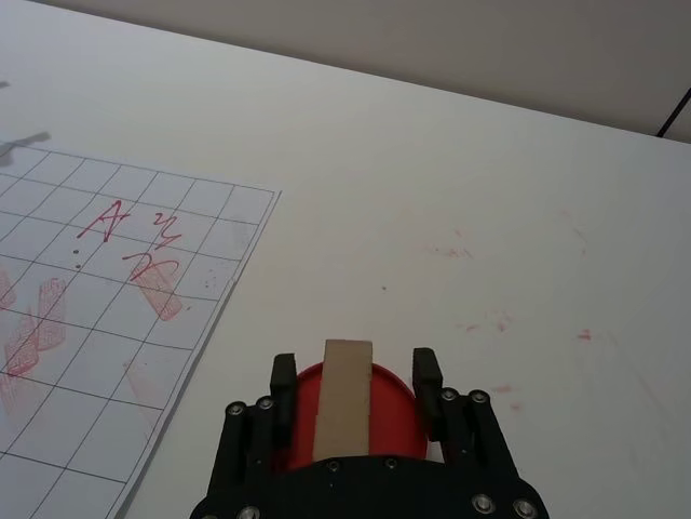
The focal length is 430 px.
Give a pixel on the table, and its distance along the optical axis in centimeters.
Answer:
(248, 335), 21.0 centimeters

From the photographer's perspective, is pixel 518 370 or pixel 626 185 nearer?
pixel 518 370

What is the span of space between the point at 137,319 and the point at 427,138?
23.4 cm

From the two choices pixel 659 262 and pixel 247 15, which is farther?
pixel 247 15

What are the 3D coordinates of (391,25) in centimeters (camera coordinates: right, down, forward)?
(3.8, -18.7, 33.7)

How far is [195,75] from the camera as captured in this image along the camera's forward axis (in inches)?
13.66

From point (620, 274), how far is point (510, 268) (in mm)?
69

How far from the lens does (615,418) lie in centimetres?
20.0

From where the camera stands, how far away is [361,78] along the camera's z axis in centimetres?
35.9

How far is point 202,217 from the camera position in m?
0.254

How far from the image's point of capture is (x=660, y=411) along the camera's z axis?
8.09 inches

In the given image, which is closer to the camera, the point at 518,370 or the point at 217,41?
the point at 518,370

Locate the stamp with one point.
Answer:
(349, 394)

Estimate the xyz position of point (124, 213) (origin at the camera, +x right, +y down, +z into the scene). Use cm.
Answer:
(-13.0, -2.7, 25.1)

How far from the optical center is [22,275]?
0.219m

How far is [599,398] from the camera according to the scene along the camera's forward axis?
0.676ft

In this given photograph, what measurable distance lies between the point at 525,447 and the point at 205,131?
27.8 cm

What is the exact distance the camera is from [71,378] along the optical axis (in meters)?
0.189

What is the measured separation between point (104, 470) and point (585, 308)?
0.822 feet
